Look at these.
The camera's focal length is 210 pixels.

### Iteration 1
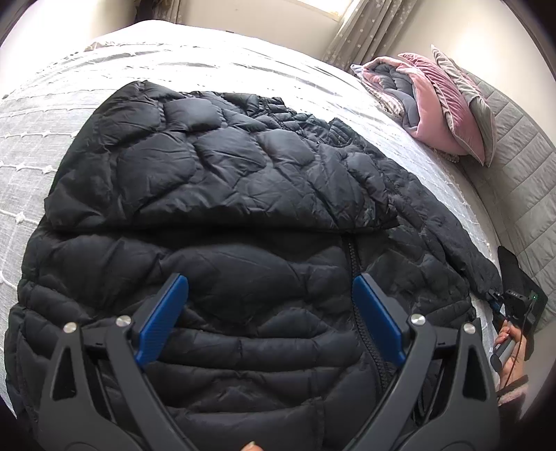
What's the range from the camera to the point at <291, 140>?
23.0 centimetres.

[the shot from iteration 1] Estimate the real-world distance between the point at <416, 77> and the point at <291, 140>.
90.3 centimetres.


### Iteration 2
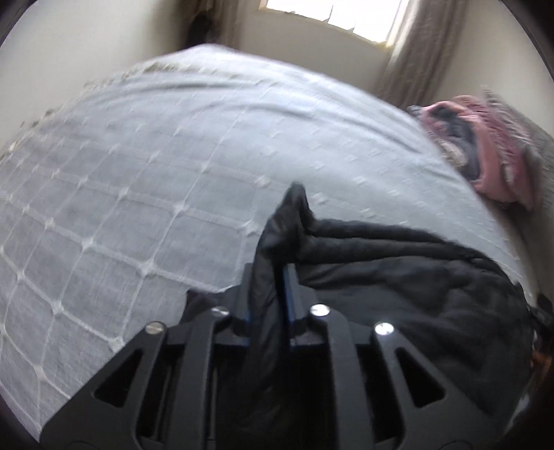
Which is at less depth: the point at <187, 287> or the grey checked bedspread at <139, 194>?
The point at <187, 287>.

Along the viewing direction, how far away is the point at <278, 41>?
147.9 centimetres.

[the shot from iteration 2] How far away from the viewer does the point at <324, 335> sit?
6.9 centimetres.

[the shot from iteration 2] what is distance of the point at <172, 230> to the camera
16.5 centimetres.

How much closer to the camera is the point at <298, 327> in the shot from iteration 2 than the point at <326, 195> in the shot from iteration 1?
11.6 centimetres.

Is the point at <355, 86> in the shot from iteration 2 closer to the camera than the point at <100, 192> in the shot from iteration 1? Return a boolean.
False

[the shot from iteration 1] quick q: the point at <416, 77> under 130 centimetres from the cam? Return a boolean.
True

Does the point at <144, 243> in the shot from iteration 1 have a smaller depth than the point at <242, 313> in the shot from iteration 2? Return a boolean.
False

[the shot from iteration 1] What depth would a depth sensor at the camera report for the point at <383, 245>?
19.9 centimetres.

